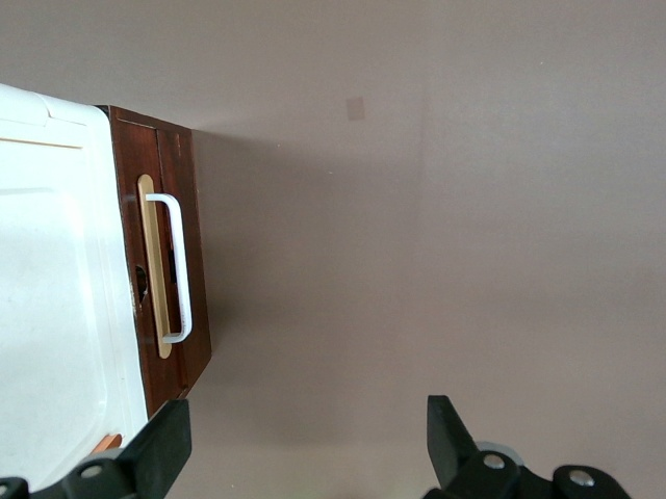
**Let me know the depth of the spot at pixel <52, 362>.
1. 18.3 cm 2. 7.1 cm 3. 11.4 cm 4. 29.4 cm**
4

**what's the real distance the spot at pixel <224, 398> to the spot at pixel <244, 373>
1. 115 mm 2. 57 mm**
2

